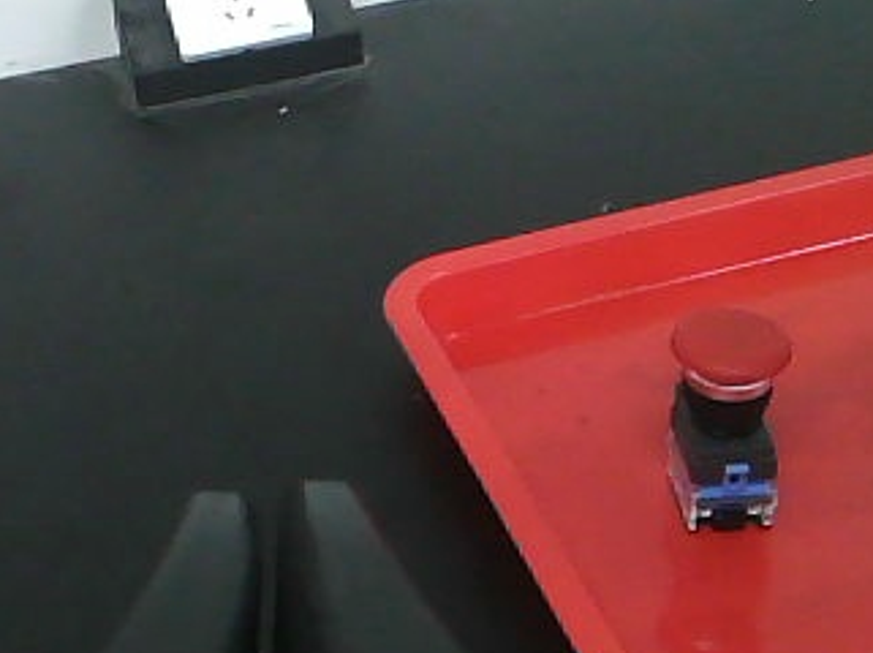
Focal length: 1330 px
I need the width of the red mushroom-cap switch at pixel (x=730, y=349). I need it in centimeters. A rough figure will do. Close to 4 cm.
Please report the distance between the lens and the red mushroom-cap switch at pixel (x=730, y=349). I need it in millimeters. Somewhere near 449 mm.
